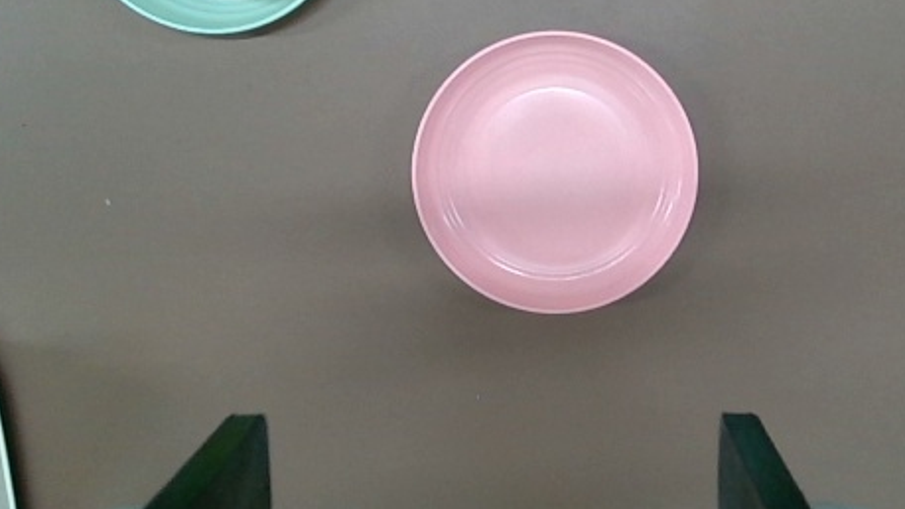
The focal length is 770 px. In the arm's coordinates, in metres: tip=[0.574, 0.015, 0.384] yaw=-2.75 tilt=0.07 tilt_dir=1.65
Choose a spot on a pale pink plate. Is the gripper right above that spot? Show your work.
Pale pink plate: at (555, 172)
Where the gripper would land: (541, 146)
Offset right in the picture: about 0.009 m
Offset up in the picture: about -0.019 m
Picture right, in the arm's axes = (cos(yaw), sin(yaw)) = (cos(-2.75), sin(-2.75)) = (-0.924, -0.382)
Picture up, in the arm's axes = (-sin(yaw), cos(yaw)) = (0.382, -0.924)
Move = offset right * picture right + offset up * picture up = 0.009 * (-0.924, -0.382) + (-0.019) * (0.382, -0.924) = (-0.016, 0.014) m
New position = tip + move = (0.574, 0.015) + (-0.016, 0.014) = (0.558, 0.029) m
Distance to move = sqrt((-0.016)^2 + 0.014^2) = 0.021 m
Lined up (within 0.02 m)? 0.021 >= 0.02, so no
